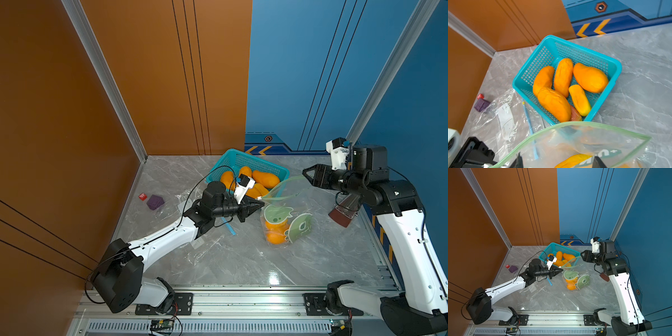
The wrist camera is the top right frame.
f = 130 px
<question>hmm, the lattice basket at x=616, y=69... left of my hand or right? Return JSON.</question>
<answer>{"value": "right"}</answer>
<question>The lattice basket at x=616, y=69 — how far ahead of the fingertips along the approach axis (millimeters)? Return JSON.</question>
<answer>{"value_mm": 309}</answer>
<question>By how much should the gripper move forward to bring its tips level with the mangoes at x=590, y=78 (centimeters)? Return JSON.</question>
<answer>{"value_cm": 34.7}</answer>
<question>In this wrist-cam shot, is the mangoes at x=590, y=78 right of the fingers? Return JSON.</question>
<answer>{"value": true}</answer>
